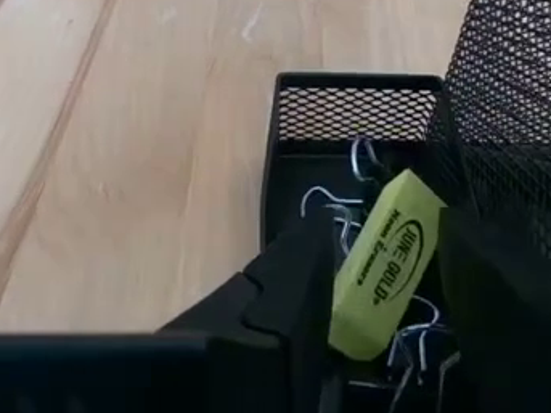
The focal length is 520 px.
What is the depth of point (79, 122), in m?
0.18
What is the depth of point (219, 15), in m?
0.23
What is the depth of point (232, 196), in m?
0.17
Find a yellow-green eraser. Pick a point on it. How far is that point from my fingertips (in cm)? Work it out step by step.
Where the fingertips would meet: pixel (383, 225), depth ≈ 10.9 cm
Yellow-green eraser: pixel (383, 264), depth ≈ 13.7 cm
Ahead = object depth − fingertip depth = 13.7 − 10.9 = 2.8 cm
Right of the fingertips ≈ 0.3 cm
Down from the fingertips ≈ 1.5 cm
Total distance = √(ahead² + right² + down²) = √(2.8² + 0.3² + 1.5²) = 3.2 cm
